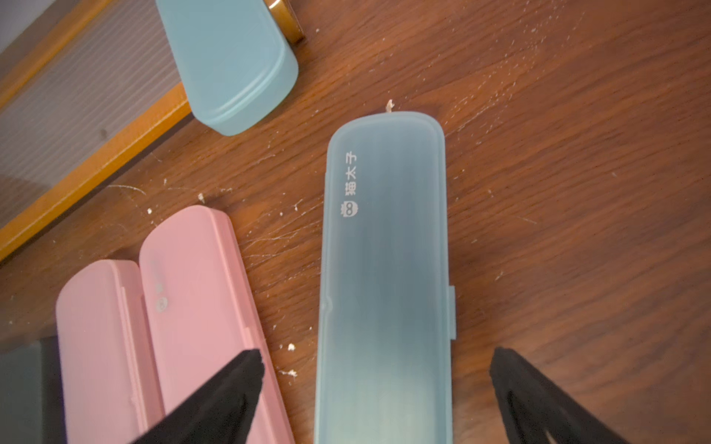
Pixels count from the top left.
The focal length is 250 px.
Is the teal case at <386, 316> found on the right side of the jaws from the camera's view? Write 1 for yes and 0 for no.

1

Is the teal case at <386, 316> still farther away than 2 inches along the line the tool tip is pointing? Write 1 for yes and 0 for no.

0

